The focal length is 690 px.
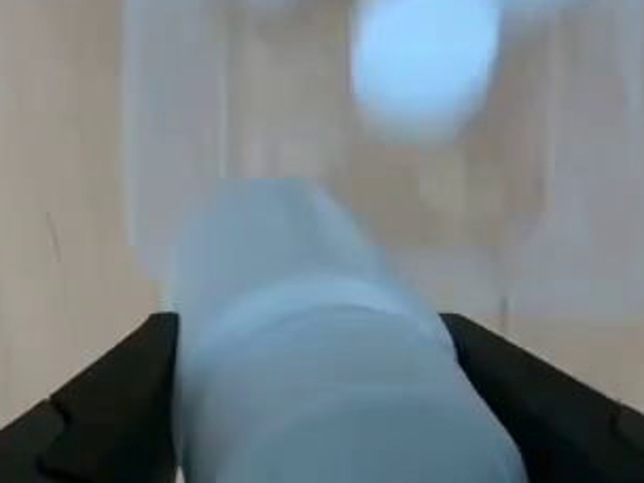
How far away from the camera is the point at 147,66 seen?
0.246 m

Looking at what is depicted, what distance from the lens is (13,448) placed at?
6.2 centimetres

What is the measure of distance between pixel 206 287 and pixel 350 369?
32 millimetres

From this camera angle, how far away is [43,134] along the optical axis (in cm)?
24.9

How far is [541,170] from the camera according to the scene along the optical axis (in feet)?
0.790

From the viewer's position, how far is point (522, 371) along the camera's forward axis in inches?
3.40

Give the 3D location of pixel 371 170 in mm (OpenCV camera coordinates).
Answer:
(16, -25, 243)

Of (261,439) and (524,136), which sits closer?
(261,439)

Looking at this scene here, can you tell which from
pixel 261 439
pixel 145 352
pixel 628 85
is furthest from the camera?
pixel 628 85

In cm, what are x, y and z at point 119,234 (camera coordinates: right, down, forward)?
(-7.7, -0.3, 25.1)

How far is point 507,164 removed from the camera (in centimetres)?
24.1

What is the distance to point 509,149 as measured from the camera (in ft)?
0.791

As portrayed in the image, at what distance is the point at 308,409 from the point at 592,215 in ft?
0.652

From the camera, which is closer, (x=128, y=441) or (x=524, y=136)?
(x=128, y=441)

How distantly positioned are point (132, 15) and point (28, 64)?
45 millimetres

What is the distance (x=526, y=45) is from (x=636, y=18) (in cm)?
3.5

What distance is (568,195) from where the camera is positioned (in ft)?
0.789

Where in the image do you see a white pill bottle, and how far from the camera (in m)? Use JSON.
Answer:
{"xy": [344, 395], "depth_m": 0.065}
